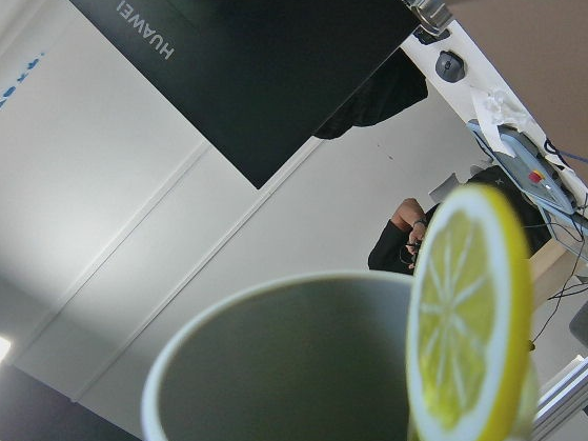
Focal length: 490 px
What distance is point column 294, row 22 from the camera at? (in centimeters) Somewhere near 66.1 centimeters.
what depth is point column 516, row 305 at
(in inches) Around 3.7 inches.
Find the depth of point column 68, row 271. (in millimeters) 2694 millimeters, roughly.
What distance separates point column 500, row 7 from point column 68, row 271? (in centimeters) Estimated: 266.1 centimeters.
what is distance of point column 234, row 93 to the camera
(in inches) Roughly 26.5 inches from the viewpoint.
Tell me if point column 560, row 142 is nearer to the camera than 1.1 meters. Yes.
